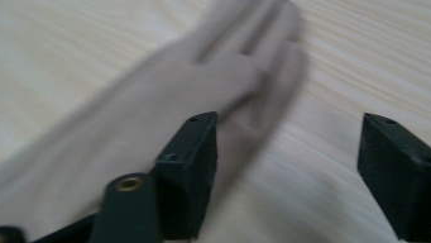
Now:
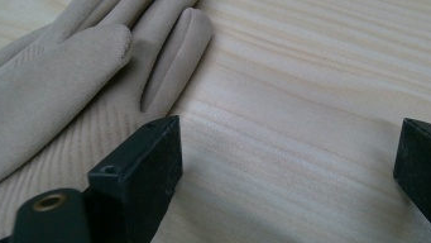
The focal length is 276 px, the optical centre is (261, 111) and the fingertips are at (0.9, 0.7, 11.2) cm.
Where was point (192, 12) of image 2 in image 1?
[291, 44]
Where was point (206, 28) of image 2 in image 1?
[302, 60]
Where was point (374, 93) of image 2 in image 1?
out of view
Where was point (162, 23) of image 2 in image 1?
[269, 52]
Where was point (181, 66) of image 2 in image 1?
[282, 92]
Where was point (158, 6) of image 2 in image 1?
[266, 38]
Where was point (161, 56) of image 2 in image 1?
[266, 81]
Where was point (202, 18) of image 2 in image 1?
[299, 51]
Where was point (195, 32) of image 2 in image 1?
[295, 64]
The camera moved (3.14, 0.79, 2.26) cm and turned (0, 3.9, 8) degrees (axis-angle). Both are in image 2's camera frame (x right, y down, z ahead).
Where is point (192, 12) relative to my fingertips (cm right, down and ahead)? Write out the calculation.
In image 1: (291, 44)
Lens distortion: small
With the camera's turn undone = (291, 44) rotated by (0, -3.9, -8) degrees = (263, 42)
Shift in x = 263 − 192 = 71 px
Pixels from centre = 263 − 261 = 2 px
Depth = (focal length × move right − pixels from centre × move ahead) / shift = (276 × 3.14 − 2 × 2.26) / 71 = (866.64 − 4.52) / 71 = 862.12 / 71 = 12.1 cm
Right of the camera = (x − centre x) × depth / focal length = (192 − 261) × 12.1 / 276 = -3.0 cm
Down from the camera = (y − centre y) × depth / focal length = (12 − 111) × 12.1 / 276 = -4.3 cm
From the fingertips = (right, down, depth) − fingertips = (-3.0, -4.3, 12.1) − (0.9, 0.7, 11.2) = (-3.9, -5.0, 0.9) cm
Between the fingers? no
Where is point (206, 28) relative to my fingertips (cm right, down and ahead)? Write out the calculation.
In image 1: (302, 60)
Lens distortion: small
With the camera's turn undone = (302, 60) rotated by (0, -3.9, -8) degrees = (276, 56)
Shift in x = 276 − 206 = 70 px
Pixels from centre = 276 − 261 = 15 px
Depth = (focal length × move right − pixels from centre × move ahead) / shift = (276 × 3.14 − 15 × 2.26) / 70 = (866.64 − 33.9) / 70 = 832.74 / 70 = 11.9 cm
Right of the camera = (x − centre x) × depth / focal length = (206 − 261) × 11.9 / 276 = -2.4 cm
Down from the camera = (y − centre y) × depth / focal length = (28 − 111) × 11.9 / 276 = -3.6 cm
From the fingertips = (right, down, depth) − fingertips = (-2.4, -3.6, 11.9) − (0.9, 0.7, 11.2) = (-3.3, -4.3, 0.7) cm
Between the fingers? no
